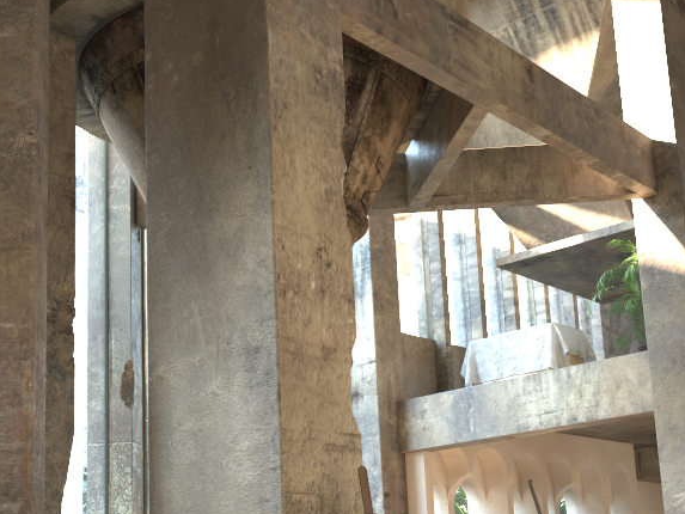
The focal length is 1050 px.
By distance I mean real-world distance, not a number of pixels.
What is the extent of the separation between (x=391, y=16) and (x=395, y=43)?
23 cm

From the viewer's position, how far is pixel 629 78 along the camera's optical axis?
12395 mm

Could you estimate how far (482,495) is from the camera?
1542 centimetres

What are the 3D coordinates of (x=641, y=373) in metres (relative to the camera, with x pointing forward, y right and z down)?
(11.87, 3.45, 1.33)

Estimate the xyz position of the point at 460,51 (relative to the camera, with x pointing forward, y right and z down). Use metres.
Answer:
(9.26, 1.03, -1.75)

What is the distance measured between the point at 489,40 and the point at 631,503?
36.1ft

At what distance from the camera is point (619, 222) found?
15.0 m

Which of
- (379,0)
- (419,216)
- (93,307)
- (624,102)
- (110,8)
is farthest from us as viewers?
(419,216)

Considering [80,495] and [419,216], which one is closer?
[80,495]

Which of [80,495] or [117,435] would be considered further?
[80,495]

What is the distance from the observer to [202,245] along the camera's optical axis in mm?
6070

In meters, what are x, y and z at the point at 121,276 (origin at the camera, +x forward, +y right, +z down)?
(11.85, -2.43, 0.24)

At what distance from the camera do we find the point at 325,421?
5.60 m

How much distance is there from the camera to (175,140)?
6438mm

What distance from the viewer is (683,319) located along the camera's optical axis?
36.9ft

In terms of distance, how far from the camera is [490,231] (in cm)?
5621

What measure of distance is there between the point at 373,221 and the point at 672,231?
4.62 meters

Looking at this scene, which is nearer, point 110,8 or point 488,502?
point 110,8

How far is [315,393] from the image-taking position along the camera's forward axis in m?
5.60

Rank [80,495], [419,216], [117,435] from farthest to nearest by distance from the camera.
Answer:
[419,216]
[80,495]
[117,435]

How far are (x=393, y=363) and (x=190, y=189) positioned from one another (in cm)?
855

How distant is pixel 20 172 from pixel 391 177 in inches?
244

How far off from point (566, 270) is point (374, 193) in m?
6.80
